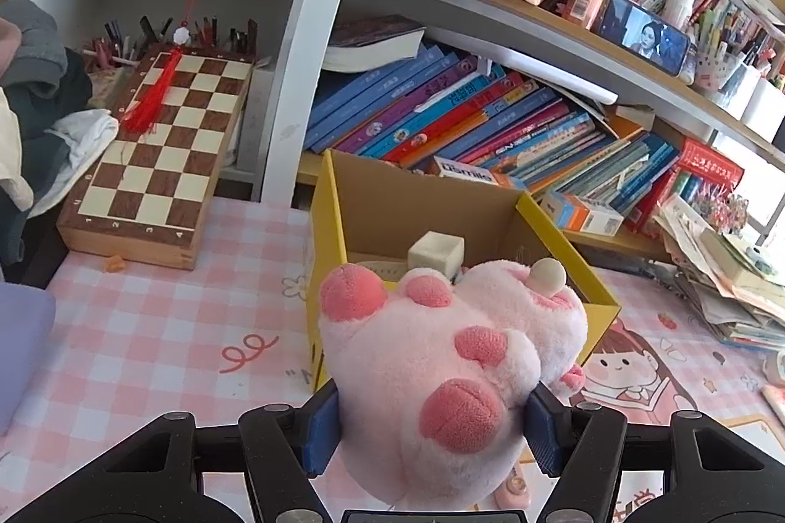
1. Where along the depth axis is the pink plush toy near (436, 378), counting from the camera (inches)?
4.7 in
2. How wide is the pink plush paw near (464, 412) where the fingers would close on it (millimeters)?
20 mm
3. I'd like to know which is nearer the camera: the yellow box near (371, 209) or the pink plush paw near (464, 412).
the pink plush paw
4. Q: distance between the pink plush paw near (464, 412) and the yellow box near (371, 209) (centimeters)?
40.4 cm
